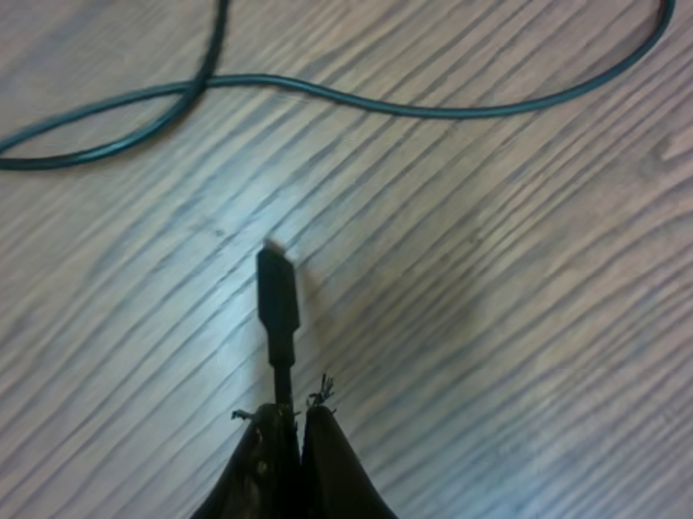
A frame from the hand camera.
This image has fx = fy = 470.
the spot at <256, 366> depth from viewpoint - 7.5 inches
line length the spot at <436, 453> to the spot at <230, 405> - 3.4 inches
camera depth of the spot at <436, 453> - 7.7 inches
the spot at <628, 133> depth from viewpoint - 7.9 inches
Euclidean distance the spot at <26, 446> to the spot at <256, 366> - 4.1 inches
